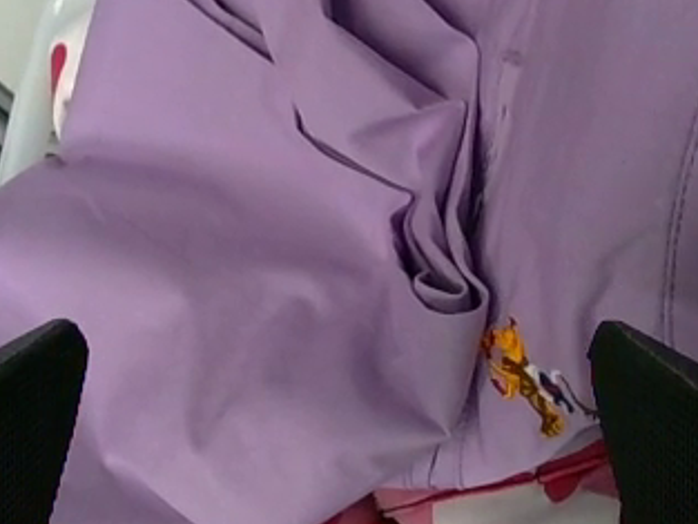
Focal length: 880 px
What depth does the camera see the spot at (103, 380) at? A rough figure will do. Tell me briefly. Approximately 308 millimeters.
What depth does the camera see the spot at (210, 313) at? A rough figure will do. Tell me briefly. Approximately 274 millimeters.
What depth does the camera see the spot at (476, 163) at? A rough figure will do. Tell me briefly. Approximately 221 millimeters.
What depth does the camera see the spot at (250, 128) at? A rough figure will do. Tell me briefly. Approximately 300 millimeters.
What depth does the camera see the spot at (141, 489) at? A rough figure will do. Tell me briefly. Approximately 298 millimeters.
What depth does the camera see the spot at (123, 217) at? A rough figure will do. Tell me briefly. Approximately 315 millimeters.
